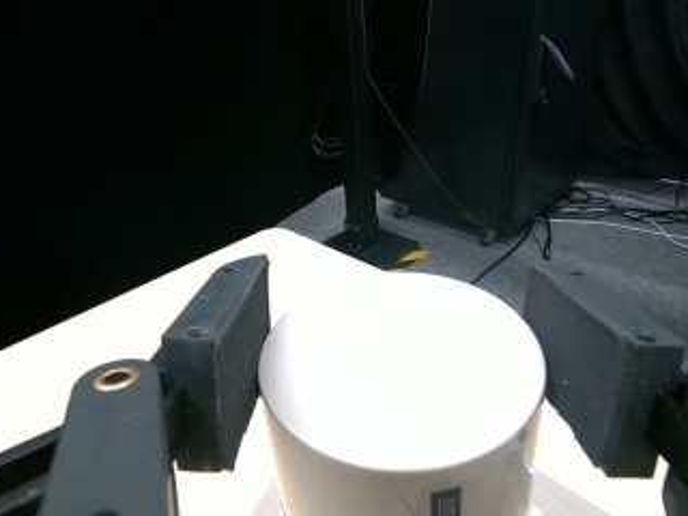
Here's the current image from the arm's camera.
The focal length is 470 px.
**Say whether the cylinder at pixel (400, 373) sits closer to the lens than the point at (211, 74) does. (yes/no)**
yes

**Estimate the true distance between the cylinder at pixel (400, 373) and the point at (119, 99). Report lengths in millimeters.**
Roughly 1197 mm.

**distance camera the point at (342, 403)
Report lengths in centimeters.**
It's about 6.9 cm away.

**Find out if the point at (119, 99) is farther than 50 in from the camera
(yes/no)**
no

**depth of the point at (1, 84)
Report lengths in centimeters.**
Close to 90.8 cm.

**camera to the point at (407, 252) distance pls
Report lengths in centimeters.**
Estimated at 167.4 cm.

